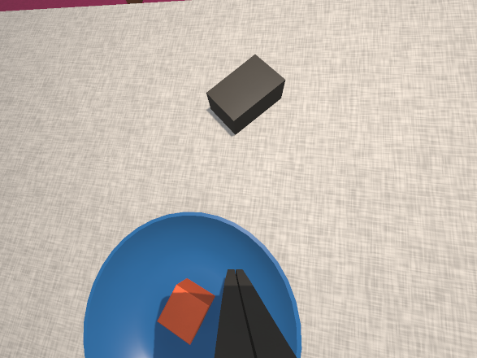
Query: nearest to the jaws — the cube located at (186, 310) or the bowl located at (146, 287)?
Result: cube
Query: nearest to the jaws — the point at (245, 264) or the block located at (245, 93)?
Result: point at (245, 264)
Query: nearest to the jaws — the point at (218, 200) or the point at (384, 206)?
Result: point at (218, 200)
